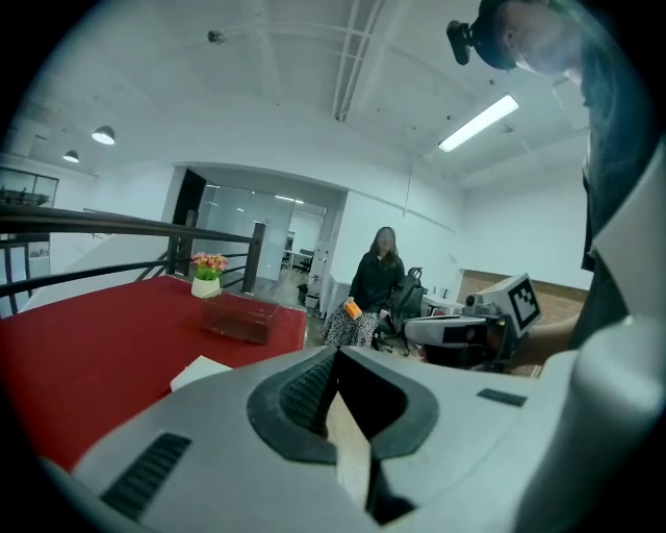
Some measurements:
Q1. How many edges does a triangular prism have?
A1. Nine edges

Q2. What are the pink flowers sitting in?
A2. A small whitish pot

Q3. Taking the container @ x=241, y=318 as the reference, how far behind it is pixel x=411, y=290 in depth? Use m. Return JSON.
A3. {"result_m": 1.13}

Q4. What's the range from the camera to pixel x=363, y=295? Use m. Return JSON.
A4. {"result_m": 1.48}

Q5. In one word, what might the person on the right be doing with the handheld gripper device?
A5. Demonstrating

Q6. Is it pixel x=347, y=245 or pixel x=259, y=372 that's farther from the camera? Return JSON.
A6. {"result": "pixel x=347, y=245"}

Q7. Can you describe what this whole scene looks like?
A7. A gripper's view shows a bright, white-walled indoor space with a red-topped table beside a dark railing. A person in a dark top and patterned skirt stands in the middle holding something orange, while another person in a dark cap is close by on the right. Behind them are glass partitions and ceiling lights.

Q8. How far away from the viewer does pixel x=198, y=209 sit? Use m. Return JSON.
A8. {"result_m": 3.45}

